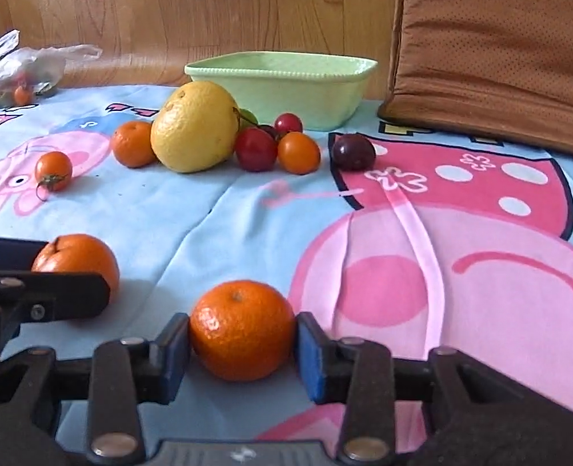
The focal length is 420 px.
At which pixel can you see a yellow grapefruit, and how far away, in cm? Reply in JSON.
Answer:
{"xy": [192, 130], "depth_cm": 26.3}

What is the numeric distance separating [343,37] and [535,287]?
442 mm

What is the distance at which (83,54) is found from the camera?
584 millimetres

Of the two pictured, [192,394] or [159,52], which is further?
[159,52]

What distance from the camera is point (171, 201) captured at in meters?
0.261

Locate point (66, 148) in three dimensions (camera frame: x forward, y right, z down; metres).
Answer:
(0.348, -0.200, -0.077)

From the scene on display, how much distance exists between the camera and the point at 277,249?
218mm

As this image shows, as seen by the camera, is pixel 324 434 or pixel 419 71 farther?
pixel 419 71

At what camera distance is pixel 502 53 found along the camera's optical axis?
45.2cm

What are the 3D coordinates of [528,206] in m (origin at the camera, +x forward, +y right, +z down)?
(0.256, 0.165, -0.017)

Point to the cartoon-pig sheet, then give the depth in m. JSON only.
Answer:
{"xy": [192, 221], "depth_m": 0.240}

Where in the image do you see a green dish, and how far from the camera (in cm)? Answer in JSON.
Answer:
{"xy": [296, 83], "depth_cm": 34.6}

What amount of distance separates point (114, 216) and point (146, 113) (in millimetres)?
232

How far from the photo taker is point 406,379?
9.2 centimetres

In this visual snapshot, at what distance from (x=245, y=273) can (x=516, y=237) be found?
15.7 cm

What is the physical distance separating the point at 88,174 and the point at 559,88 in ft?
1.786

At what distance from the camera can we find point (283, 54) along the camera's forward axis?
0.499 meters

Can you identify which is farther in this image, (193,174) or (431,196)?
(193,174)

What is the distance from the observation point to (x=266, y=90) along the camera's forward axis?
0.358 m

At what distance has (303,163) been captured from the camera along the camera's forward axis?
0.284 m
